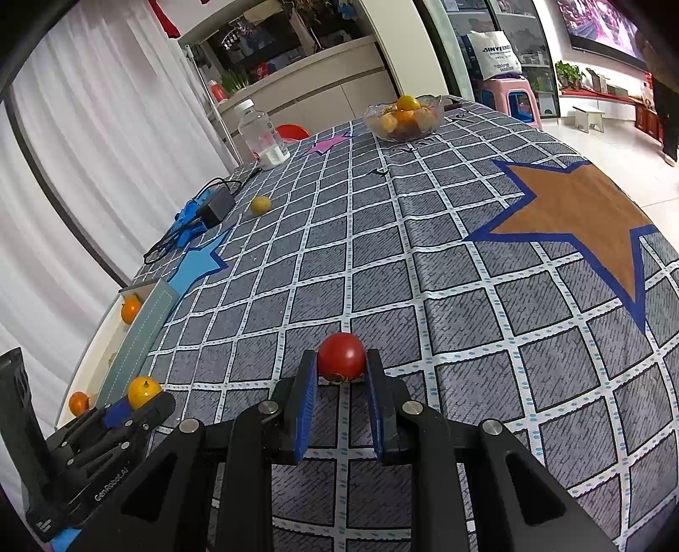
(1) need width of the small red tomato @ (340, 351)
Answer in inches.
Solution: Roughly 0.8in.
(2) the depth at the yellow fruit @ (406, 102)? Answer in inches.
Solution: Roughly 12.0in.
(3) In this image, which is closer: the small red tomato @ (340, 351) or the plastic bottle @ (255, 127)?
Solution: The small red tomato.
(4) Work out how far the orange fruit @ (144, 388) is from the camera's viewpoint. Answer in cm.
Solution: Roughly 14.9cm.
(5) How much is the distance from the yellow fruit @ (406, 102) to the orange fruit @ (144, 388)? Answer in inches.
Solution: Roughly 18.1in.
